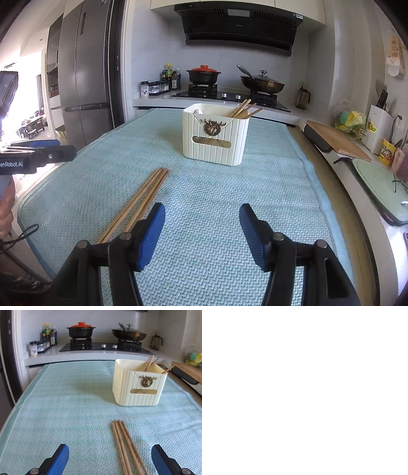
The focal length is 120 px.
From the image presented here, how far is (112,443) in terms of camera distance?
268 mm

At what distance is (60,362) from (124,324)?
2.823 feet

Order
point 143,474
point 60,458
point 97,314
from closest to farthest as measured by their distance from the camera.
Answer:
point 60,458
point 143,474
point 97,314

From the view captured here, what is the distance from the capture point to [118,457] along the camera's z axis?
0.23m

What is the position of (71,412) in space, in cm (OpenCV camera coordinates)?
(-8.8, 5.9, 36.0)

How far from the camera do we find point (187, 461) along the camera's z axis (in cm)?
21.2

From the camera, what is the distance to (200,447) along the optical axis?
24.3cm

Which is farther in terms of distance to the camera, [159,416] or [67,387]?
[67,387]

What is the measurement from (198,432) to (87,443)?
349 millimetres

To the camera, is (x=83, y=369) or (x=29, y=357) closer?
(x=83, y=369)

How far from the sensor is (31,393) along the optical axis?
45.1cm

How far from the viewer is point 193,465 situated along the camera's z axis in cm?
19.8

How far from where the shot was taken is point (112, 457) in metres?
0.23

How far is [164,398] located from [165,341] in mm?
943

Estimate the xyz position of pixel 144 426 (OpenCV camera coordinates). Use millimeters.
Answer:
(120, 91, 320)

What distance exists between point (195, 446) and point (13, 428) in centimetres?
53.3

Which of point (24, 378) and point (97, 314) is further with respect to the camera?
point (97, 314)

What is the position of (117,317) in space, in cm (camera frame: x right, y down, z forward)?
(16.0, -81.1, 115.2)

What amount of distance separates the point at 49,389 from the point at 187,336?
3.750 ft

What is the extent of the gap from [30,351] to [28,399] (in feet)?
1.84

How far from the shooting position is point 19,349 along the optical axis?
643mm

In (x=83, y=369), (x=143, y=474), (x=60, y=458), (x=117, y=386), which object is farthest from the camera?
(x=83, y=369)

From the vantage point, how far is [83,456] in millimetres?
238
